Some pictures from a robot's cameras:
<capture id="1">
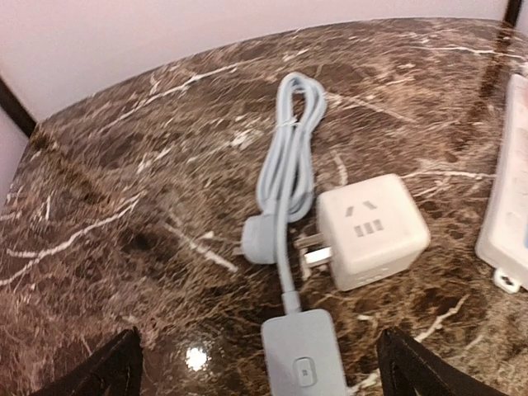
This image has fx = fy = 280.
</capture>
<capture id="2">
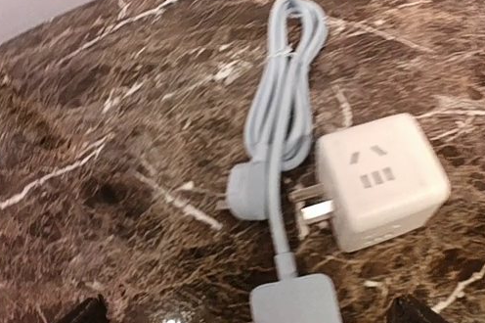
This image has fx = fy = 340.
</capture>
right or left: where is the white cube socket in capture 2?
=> right
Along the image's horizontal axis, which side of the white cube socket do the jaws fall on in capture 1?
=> left
